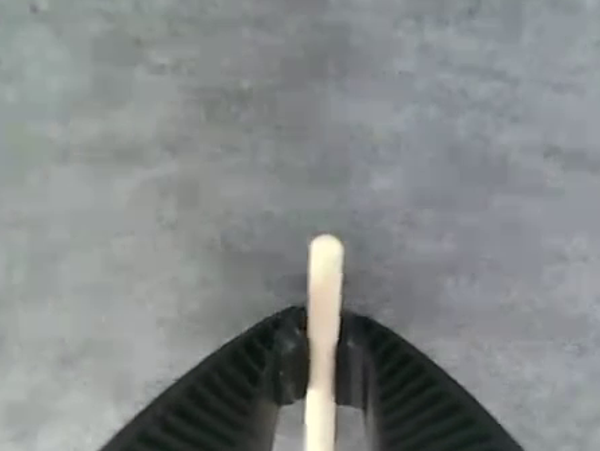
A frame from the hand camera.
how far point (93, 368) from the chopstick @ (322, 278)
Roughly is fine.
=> About 5 cm
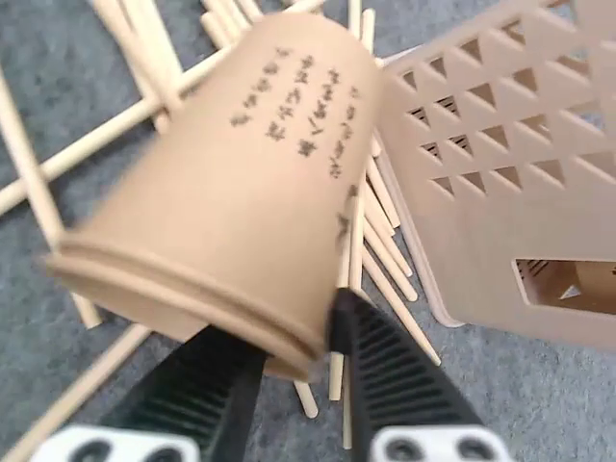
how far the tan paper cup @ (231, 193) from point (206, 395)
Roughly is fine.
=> About 4 cm
